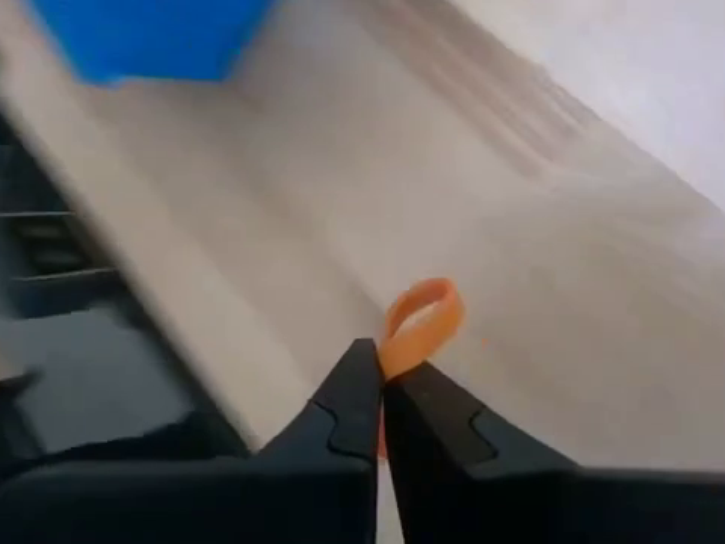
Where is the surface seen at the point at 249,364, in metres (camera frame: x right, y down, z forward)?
(-0.051, 0.042, 0.216)

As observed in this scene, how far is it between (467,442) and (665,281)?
112 mm

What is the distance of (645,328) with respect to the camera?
148mm

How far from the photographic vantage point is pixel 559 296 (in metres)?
0.158

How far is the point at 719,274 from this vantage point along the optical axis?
14.0 cm

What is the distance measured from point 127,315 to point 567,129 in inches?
8.61

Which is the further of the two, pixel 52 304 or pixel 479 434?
pixel 52 304

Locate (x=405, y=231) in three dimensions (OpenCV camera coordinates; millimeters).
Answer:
(15, -15, 179)

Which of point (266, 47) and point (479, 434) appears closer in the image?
point (479, 434)

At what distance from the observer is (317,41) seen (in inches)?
7.42

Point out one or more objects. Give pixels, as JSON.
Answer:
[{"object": "orange rubber band", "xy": [423, 325]}]

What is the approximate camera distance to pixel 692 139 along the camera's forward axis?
5.52 inches

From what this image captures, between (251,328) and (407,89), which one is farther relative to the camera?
(251,328)

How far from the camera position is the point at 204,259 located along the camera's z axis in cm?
22.3

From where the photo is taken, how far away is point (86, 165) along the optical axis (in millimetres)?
255

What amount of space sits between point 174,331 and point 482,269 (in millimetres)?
152

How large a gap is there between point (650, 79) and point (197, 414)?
0.732ft

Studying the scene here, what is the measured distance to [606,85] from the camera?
0.148 meters
